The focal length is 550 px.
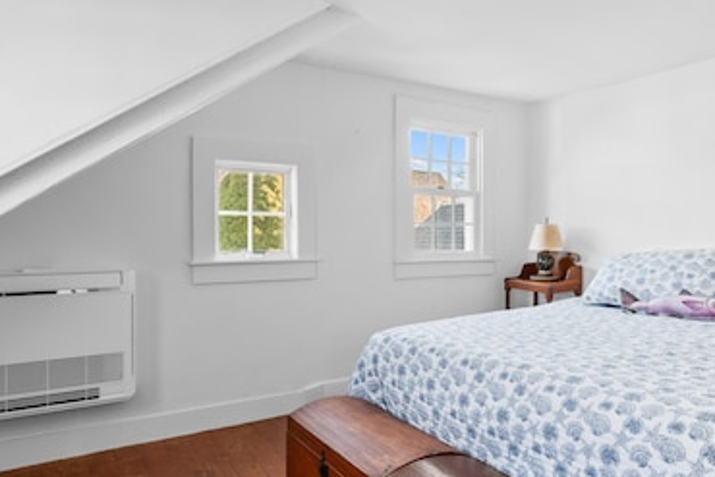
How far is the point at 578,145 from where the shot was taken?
409 centimetres

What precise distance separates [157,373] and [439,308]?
1.98 metres

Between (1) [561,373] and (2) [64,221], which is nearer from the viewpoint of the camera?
(1) [561,373]

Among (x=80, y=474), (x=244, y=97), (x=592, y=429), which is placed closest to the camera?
(x=592, y=429)

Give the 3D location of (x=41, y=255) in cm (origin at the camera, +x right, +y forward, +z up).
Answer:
(-157, 287, -9)

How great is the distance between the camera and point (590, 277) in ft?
13.0

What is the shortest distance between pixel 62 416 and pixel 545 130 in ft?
12.5

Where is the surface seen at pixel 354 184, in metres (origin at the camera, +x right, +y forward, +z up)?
(-0.01, 3.72, 0.36)

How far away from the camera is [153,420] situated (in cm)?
309

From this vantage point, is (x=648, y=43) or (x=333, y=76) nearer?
(x=648, y=43)

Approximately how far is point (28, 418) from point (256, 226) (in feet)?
5.06

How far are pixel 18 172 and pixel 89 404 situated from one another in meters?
1.35

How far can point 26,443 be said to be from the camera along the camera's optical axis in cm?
281

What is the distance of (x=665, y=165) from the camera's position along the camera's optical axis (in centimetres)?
352

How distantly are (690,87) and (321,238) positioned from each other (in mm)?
2549

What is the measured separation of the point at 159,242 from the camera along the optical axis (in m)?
3.15

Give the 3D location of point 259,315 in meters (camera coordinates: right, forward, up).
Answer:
(-0.59, 3.42, -0.48)

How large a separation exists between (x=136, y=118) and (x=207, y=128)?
1.04 meters

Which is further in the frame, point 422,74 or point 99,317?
point 422,74

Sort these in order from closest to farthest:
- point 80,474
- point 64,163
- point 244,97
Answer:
1. point 64,163
2. point 80,474
3. point 244,97

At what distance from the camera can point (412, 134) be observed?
13.3 ft

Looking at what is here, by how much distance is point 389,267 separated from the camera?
12.7ft

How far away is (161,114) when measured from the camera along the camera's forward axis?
227cm
